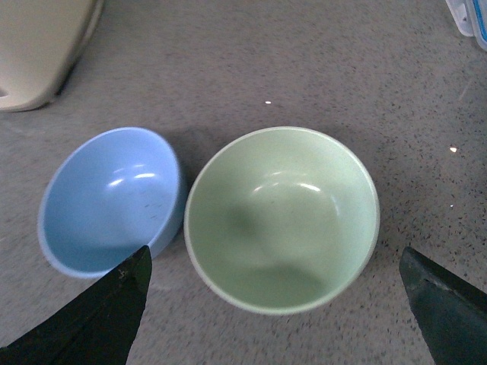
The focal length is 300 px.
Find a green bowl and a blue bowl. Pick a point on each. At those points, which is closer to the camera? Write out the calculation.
Green bowl: at (281, 214), depth ~ 26.0 cm
Blue bowl: at (114, 201), depth ~ 30.3 cm
Depths: 26.0 < 30.3
Answer: green bowl
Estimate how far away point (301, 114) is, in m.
0.296
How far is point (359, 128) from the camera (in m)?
0.274
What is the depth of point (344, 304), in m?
0.223
